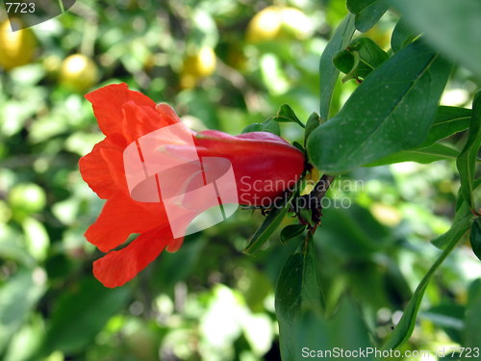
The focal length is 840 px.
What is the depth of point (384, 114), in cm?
21.2
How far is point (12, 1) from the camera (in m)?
0.320
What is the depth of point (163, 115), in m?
0.235
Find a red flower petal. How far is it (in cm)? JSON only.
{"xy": [123, 119], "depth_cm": 22.7}
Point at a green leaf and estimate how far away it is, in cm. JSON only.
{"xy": [383, 112], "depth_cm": 21.3}
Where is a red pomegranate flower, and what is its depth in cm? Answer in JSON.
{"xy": [150, 219], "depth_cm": 23.3}
